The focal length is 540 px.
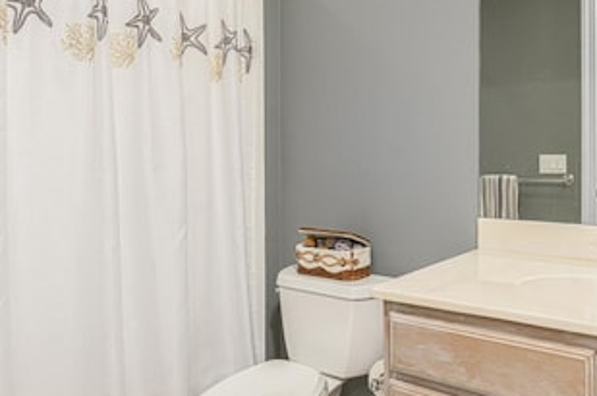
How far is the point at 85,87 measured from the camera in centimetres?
176

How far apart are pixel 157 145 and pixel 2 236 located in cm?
53

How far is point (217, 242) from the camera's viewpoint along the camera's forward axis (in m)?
2.11

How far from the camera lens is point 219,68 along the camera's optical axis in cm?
208

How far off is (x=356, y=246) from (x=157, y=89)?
89cm

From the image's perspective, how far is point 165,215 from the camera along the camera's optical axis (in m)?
1.98

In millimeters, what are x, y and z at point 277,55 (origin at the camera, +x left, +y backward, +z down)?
(79, -2303, -622)

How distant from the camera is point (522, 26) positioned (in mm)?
1579

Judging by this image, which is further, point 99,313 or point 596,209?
point 99,313

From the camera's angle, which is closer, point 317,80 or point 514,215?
point 514,215

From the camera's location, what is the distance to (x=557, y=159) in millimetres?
1548

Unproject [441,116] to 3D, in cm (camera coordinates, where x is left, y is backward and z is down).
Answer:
(-50, -179, -28)

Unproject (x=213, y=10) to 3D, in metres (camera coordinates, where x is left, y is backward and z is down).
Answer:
(0.31, -2.07, -0.72)

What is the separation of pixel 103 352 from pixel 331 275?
743 mm

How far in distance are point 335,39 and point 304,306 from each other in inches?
40.3

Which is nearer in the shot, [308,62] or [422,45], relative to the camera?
[422,45]

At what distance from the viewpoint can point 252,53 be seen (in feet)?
7.32

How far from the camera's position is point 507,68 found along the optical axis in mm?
1618

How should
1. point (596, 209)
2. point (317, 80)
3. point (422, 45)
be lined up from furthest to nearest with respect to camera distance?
point (317, 80), point (422, 45), point (596, 209)

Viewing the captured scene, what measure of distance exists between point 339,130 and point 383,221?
404 mm

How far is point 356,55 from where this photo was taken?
201cm

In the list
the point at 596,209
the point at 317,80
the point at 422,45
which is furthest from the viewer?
the point at 317,80

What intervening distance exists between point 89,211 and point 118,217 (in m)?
0.09
